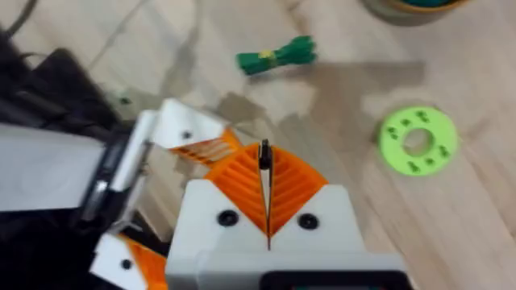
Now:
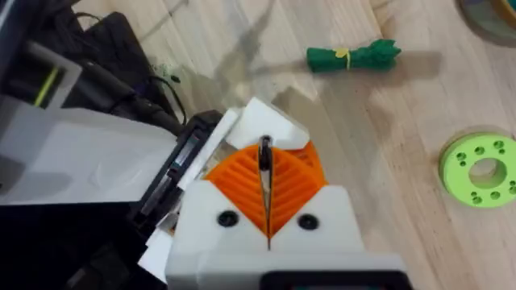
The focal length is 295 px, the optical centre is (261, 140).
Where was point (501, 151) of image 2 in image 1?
[426, 120]
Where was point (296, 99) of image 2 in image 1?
[237, 102]
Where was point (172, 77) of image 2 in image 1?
[122, 100]
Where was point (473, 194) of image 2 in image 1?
[410, 164]
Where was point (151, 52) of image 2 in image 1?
[99, 79]
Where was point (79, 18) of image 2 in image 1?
[27, 58]
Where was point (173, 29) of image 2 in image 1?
[116, 55]
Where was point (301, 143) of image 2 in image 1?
[214, 129]
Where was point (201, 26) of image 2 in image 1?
[141, 48]
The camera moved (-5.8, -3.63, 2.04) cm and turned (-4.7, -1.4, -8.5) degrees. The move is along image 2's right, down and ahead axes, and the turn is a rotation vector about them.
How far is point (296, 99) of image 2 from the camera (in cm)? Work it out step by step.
In image 1: (237, 102)
Lens distortion: small
Corrected for the turn = (237, 102) rotated by (4.7, 1.4, 8.5) degrees = (252, 75)
Shift in x = 252 − 296 = -44 px
Pixels from centre = 252 − 261 = -9 px
Depth = (focal length × move right − pixels from centre × move ahead) / shift = (295 × (-5.8) − (-9) × 2.04) / (-44) = (-1711 − (-18.36)) / (-44) = -1692.64 / (-44) = 38.5 cm
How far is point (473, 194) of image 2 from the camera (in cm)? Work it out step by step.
In image 1: (410, 164)
Lens distortion: small
Corrected for the turn = (410, 164) rotated by (4.7, 1.4, 8.5) degrees = (415, 162)
Shift in x = 415 − 473 = -58 px
Pixels from centre = 415 − 261 = 154 px
Depth = (focal length × move right − pixels from centre × move ahead) / shift = (295 × (-5.8) − 154 × 2.04) / (-58) = (-1711 − 314.16) / (-58) = -2025.16 / (-58) = 34.9 cm
